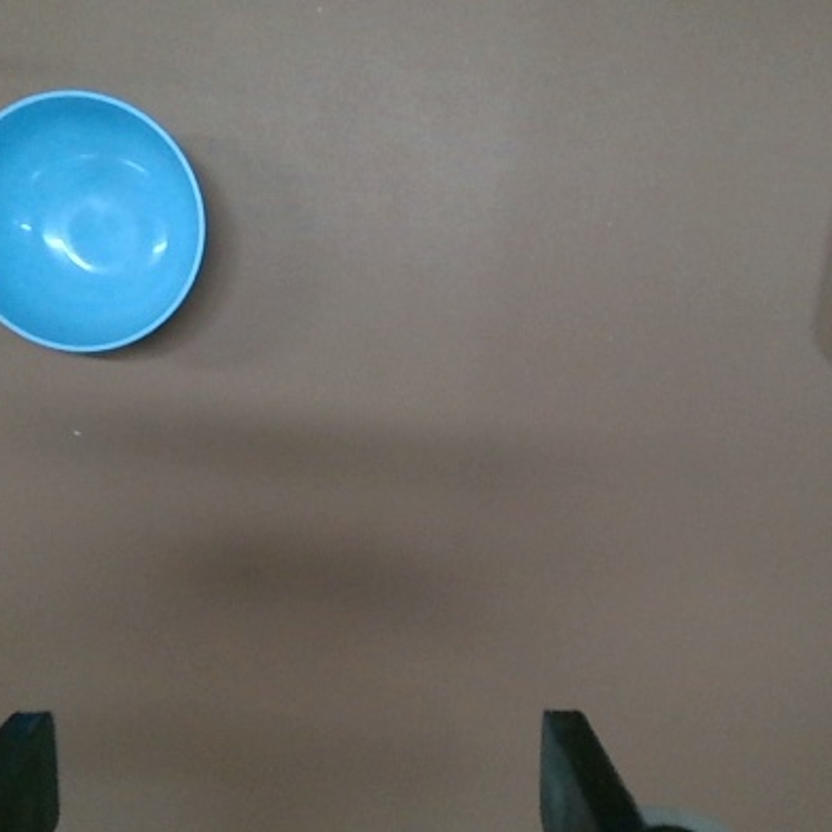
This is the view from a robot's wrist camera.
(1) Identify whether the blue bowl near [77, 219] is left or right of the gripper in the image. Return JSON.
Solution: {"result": "left"}
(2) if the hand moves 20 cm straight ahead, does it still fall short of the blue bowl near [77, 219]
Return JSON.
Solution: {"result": true}
